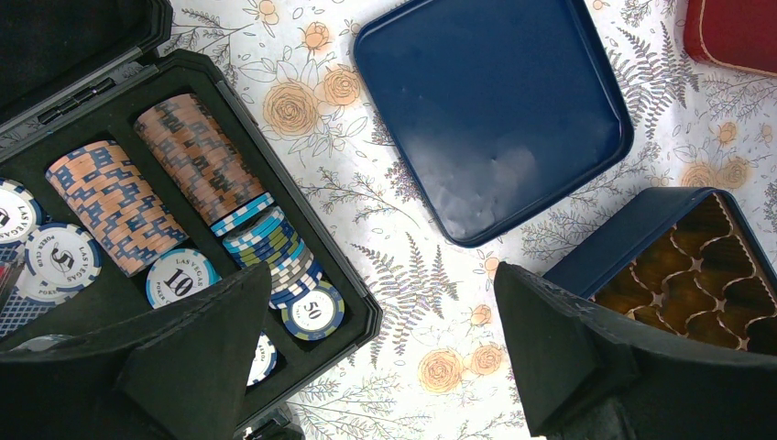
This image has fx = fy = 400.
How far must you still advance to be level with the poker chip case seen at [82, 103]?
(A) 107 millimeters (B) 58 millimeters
A

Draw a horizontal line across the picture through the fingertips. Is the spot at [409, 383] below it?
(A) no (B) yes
B

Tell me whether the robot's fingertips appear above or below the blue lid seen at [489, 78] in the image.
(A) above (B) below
B

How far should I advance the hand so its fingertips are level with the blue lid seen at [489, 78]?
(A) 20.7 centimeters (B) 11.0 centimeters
A

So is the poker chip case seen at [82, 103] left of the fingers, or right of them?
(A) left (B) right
A

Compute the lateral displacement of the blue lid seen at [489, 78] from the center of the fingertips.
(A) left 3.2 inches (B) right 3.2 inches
B

